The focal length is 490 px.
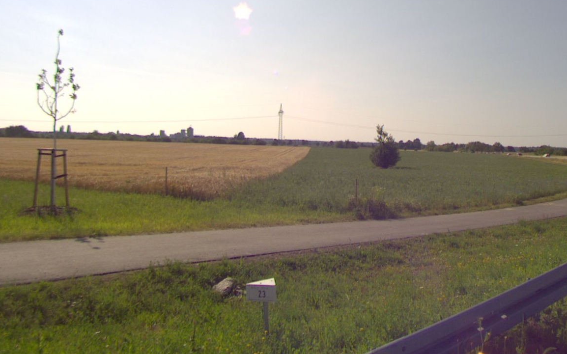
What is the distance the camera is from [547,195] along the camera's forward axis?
1245 inches

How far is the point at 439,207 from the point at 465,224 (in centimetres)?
544

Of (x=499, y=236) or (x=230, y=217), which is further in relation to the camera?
(x=230, y=217)

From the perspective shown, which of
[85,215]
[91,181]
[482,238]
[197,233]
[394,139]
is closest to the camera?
[197,233]

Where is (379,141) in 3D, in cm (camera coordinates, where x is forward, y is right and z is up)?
(7492, 1511, 538)

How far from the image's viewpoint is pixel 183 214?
47.3 ft

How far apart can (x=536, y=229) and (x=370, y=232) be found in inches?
241

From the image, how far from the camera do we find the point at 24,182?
82.9 feet

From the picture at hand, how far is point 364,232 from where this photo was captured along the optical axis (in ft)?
40.1

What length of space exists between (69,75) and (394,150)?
6457 centimetres

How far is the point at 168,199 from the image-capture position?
18718mm

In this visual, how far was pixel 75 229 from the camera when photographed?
36.1ft

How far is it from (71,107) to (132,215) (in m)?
3.69

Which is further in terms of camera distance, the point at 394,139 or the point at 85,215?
the point at 394,139

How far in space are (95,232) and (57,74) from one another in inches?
224

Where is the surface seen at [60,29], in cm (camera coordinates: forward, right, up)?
(1490, -654, 423)

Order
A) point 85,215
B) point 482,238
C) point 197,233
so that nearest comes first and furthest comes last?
point 197,233, point 482,238, point 85,215

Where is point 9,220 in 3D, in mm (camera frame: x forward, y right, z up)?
(11786, -6159, -938)

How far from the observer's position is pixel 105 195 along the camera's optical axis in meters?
19.0

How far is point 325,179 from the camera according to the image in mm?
34978

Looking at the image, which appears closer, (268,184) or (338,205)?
(338,205)

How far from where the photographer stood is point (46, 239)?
1018 cm

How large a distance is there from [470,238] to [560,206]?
599 inches
